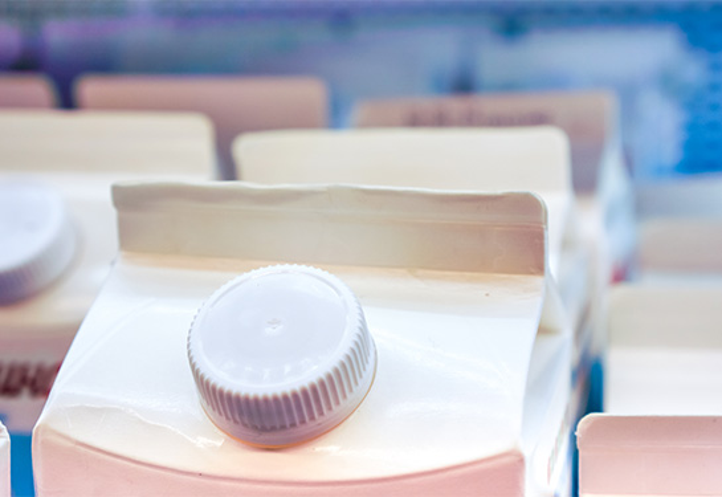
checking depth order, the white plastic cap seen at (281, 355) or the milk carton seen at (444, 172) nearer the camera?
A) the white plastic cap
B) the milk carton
A)
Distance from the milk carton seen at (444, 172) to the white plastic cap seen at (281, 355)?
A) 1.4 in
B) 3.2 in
B)
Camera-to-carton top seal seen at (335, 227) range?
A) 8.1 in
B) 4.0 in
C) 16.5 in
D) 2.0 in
A)
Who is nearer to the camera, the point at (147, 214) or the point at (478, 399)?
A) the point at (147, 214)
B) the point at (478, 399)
B)
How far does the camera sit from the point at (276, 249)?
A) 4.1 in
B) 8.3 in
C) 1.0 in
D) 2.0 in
B)
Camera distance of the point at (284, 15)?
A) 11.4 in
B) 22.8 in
A)
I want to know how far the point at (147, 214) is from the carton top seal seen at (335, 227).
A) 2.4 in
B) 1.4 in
B)
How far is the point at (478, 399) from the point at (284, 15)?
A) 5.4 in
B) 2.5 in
A)
